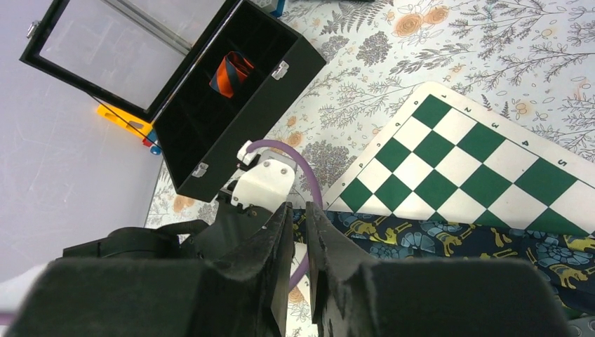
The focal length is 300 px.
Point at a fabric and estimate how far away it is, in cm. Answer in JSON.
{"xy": [234, 69], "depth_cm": 55.7}
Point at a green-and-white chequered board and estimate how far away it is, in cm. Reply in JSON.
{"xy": [453, 166], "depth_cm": 35.8}
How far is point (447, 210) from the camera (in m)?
0.347
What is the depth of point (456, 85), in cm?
38.6
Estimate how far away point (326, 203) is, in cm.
44.6
